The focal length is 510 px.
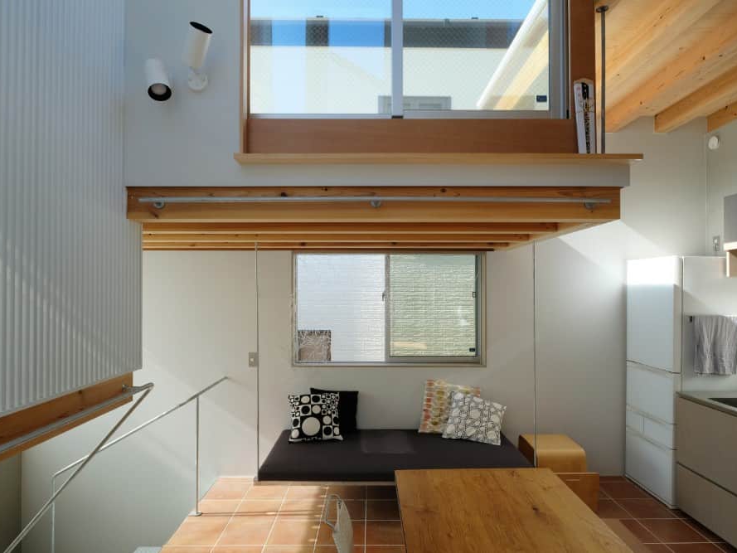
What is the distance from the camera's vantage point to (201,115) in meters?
2.39

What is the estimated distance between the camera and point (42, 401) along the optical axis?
1809mm

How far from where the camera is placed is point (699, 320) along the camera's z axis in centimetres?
375

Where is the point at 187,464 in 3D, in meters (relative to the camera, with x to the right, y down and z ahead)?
(-1.68, 1.75, 4.74)

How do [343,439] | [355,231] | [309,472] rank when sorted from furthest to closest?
1. [343,439]
2. [309,472]
3. [355,231]

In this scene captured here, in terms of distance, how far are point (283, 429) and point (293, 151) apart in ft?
9.81

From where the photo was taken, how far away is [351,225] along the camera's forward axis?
305 cm

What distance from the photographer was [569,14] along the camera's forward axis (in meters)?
2.44

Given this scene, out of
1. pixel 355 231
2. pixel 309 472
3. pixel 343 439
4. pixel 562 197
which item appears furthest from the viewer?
pixel 343 439

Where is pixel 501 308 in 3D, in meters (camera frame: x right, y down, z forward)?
(1.24, 0.29, 4.69)

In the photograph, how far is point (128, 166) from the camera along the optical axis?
2399mm

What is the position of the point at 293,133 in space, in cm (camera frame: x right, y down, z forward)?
(-37, -70, 250)

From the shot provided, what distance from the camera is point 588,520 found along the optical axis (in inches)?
82.2

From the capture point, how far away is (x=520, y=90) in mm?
2567

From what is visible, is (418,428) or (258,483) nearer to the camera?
(258,483)

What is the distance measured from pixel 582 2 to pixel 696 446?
10.4 feet

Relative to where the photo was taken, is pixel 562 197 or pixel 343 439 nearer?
pixel 562 197

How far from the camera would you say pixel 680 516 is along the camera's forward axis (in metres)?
3.83

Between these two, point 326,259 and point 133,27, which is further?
point 326,259

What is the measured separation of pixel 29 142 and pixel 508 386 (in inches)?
161

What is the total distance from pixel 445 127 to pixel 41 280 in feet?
6.00

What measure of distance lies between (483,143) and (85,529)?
4.95 meters

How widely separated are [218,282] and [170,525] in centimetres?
229
